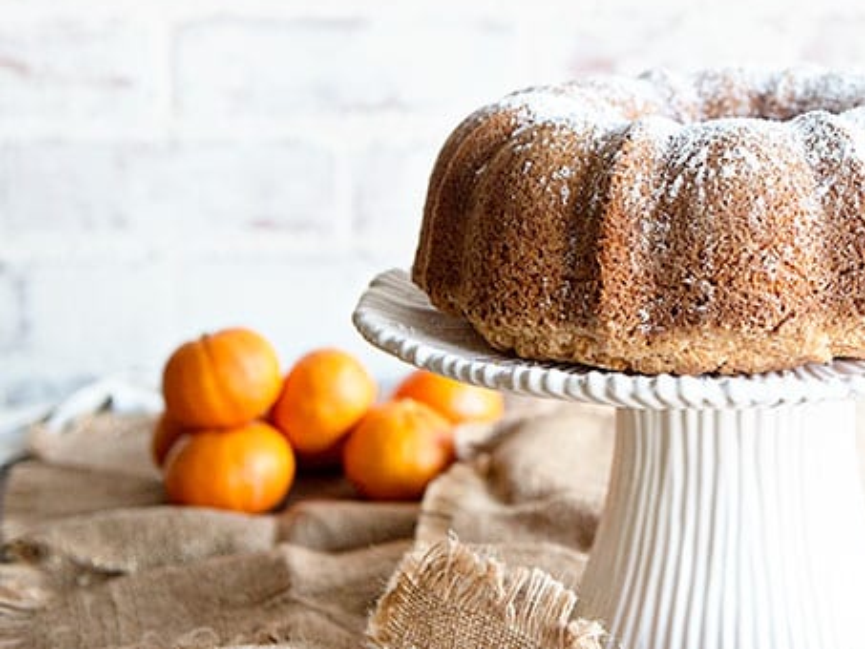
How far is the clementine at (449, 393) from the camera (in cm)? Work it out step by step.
Edge pixels: (398, 385), (501, 415)
True span: about 6.0 cm
Apparent span = sqrt((501 - 398)^2 + (415 - 385)^2) = 107 px
Focal length: about 2300 px
Depth = focal length * true span / apparent span = 2300 * 6.0 / 107 = 129.0 cm
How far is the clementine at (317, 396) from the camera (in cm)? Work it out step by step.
Edge pixels: (360, 360), (289, 442)
True span: about 5.9 cm
Apparent span = sqrt((360 - 289)^2 + (442 - 360)^2) = 108 px
Depth = focal length * true span / apparent span = 2300 * 5.9 / 108 = 125.6 cm
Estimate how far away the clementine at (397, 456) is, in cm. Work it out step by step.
Edge pixels: (342, 449), (454, 449)
True span: about 6.0 cm
Apparent span = 454 - 342 = 112 px
Depth = focal length * true span / apparent span = 2300 * 6.0 / 112 = 123.2 cm
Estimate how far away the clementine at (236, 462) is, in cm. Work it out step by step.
Edge pixels: (160, 469), (296, 469)
True span: about 7.2 cm
Apparent span = 296 - 160 = 136 px
Depth = focal length * true span / apparent span = 2300 * 7.2 / 136 = 121.8 cm
